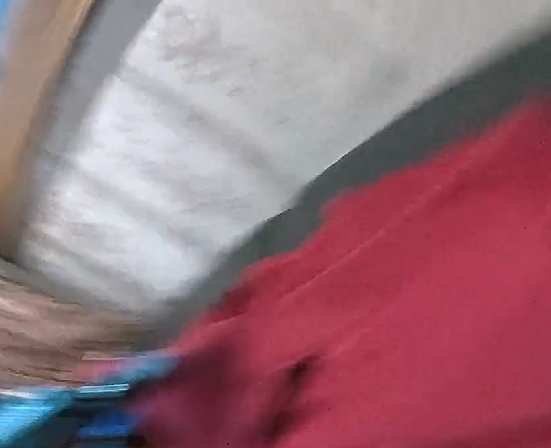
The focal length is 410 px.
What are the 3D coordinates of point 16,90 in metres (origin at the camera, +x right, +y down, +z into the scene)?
(-0.311, -0.190, 0.422)

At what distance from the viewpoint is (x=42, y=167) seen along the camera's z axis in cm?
50.9

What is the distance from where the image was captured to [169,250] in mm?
602

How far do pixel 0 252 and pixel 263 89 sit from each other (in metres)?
0.567

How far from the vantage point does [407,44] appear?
35.9 centimetres

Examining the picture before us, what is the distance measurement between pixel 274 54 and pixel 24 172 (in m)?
0.385

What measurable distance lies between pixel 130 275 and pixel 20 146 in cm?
28.5

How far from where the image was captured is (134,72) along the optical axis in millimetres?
414

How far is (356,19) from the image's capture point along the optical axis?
352 mm

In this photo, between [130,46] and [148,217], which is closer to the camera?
[130,46]

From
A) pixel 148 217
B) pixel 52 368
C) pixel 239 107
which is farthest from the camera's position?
pixel 52 368

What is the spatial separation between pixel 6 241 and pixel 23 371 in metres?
0.288

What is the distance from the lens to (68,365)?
27.48 inches

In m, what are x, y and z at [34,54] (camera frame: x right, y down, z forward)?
(-0.266, -0.218, 0.389)

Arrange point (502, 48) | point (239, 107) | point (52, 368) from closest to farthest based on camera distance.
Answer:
point (502, 48) < point (239, 107) < point (52, 368)

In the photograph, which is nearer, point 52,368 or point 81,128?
point 81,128

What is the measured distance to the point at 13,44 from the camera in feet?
1.238

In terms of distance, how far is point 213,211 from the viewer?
54.2cm

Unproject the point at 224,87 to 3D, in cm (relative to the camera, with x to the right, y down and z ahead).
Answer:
(-5.1, -14.9, 42.1)

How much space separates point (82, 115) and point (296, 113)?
0.833 feet

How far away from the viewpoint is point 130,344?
67.2cm

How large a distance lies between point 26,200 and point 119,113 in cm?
23.8
